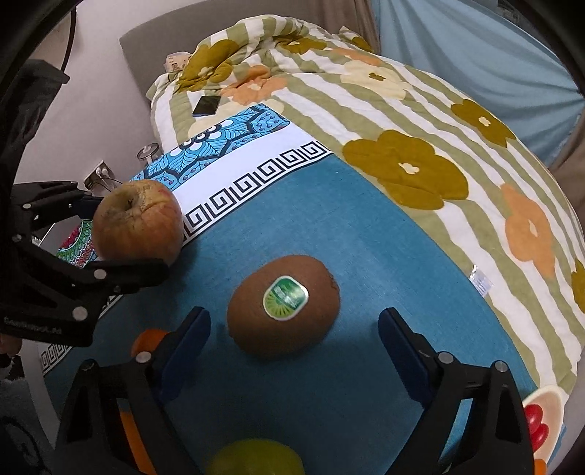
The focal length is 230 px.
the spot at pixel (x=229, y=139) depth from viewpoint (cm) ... 21.3
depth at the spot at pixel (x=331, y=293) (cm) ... 11.2
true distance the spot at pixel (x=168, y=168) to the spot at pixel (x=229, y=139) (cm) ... 7.4
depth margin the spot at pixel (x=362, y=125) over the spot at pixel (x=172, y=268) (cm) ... 34.9
